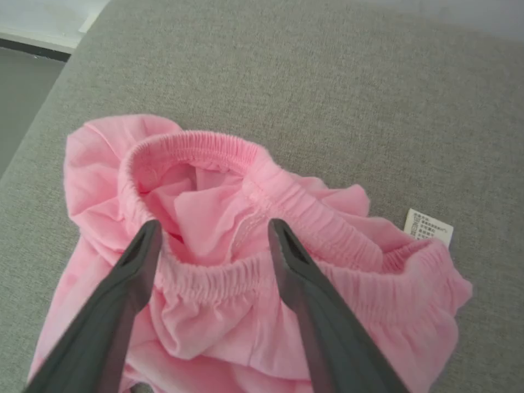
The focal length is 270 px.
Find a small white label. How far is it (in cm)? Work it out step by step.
Location: (424, 227)
Edges: (405, 220), (450, 239)
Apparent size = sqrt((450 - 405)**2 + (239 - 220)**2) = 49 px
True size ~ 2.9 cm
Distance from the camera = focal length * true size / apparent size = 270 * 2.9 / 49 = 16.0 cm
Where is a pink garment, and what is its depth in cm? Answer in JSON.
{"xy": [199, 180], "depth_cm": 16.4}
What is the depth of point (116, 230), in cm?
13.2
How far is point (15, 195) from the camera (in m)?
0.210
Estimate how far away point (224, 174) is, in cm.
16.3
